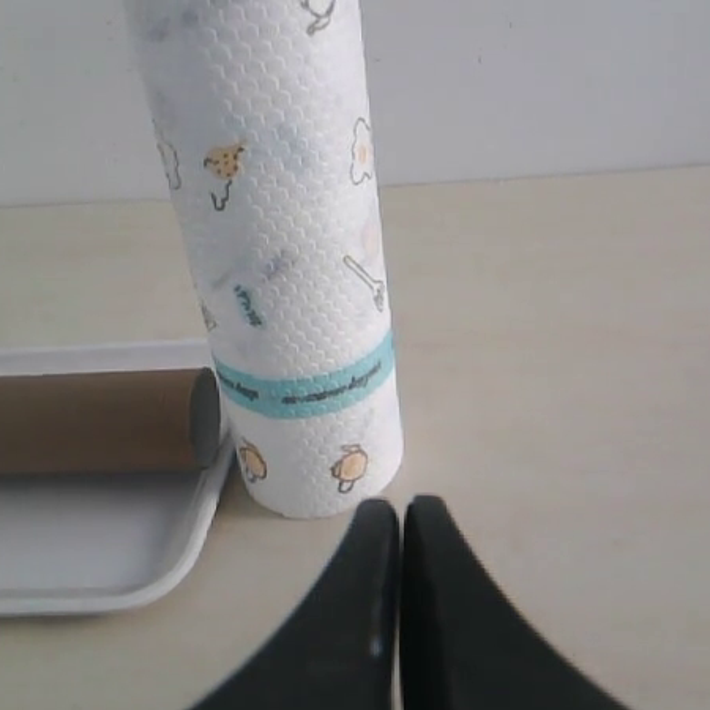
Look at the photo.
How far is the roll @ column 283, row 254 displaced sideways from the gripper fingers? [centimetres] Left: 4.4 cm
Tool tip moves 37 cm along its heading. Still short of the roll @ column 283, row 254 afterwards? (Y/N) N
